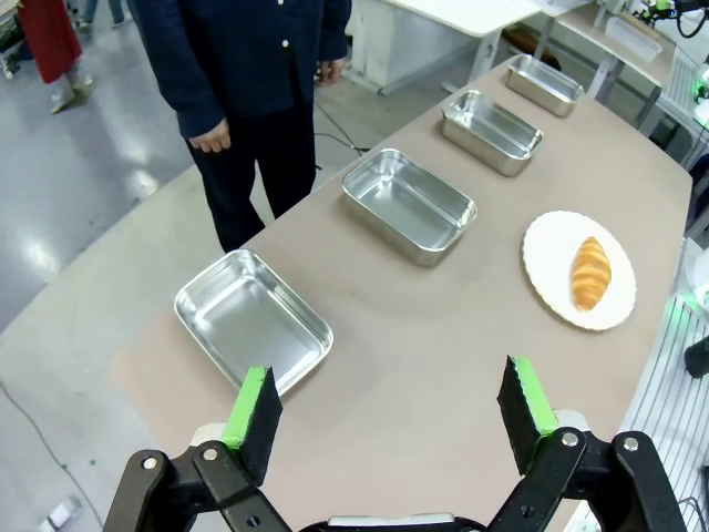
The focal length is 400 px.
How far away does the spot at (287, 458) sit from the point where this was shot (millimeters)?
428

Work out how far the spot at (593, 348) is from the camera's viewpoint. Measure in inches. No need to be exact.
21

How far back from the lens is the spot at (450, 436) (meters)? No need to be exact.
0.45

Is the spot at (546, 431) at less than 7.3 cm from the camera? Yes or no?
No

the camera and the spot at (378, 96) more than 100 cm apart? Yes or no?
Yes

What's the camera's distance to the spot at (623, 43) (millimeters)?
1218

